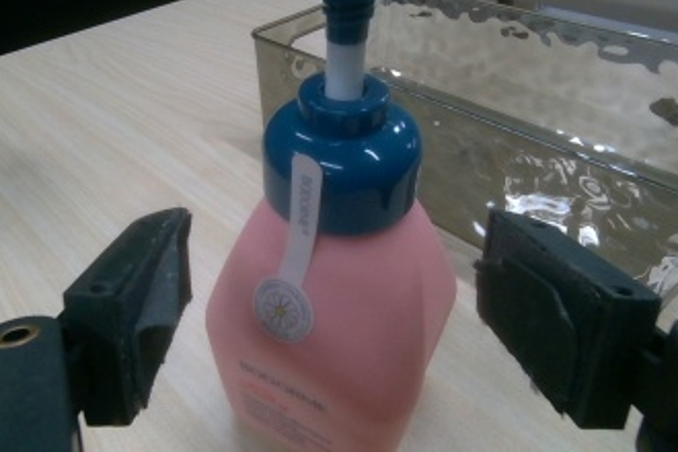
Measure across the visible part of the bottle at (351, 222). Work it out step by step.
Physical size ≈ 4.5 cm
Opposite edges: (266, 194), (445, 254)
Size in the image = √((445 - 266)² + (254 - 194)²) = 189 px
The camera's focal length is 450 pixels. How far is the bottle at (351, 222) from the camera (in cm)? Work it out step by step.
Depth = focal length × physical size / size in the image = 450 × 4.5 / 189 = 10.7 cm
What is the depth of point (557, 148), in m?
0.182
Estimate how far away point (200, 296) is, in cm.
22.9
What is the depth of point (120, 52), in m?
0.462
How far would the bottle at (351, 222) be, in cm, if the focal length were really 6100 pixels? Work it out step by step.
Depth = focal length × physical size / size in the image = 6100 × 4.5 / 189 = 145.2 cm
